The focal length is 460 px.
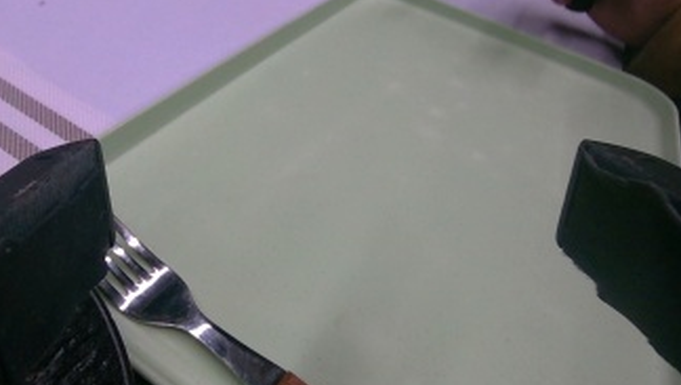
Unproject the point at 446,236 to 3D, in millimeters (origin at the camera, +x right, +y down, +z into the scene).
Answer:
(51, 21, 228)

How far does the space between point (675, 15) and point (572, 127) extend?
14.0 centimetres

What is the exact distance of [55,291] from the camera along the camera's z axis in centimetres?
6.5

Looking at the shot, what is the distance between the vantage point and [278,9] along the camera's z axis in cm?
36.5

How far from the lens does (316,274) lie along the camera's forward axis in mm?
194

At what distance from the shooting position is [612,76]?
14.98 inches

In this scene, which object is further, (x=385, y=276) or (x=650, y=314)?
(x=385, y=276)

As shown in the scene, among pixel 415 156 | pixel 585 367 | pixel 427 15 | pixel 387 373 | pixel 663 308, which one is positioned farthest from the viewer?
pixel 427 15

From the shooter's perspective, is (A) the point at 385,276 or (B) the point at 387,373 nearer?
(B) the point at 387,373

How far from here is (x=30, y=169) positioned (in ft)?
0.22

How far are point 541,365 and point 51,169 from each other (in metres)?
0.19

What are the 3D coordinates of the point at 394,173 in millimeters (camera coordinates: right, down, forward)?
(28, -11, 251)

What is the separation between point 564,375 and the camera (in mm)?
191

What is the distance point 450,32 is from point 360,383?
0.32 m

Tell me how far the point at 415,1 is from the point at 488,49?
0.271ft

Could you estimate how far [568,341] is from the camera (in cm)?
20.2

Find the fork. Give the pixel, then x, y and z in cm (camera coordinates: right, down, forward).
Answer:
(173, 304), at (-6.3, 4.2, 16.8)

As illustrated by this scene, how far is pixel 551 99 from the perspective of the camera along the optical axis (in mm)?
347
